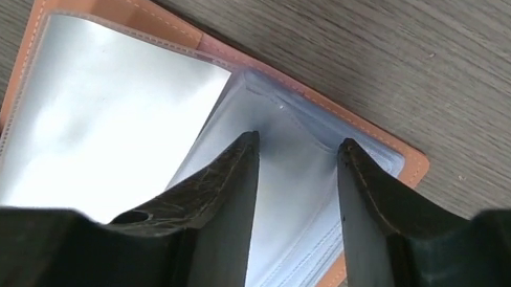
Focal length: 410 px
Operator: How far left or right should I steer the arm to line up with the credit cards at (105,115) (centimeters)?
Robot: Left: 6.6 cm
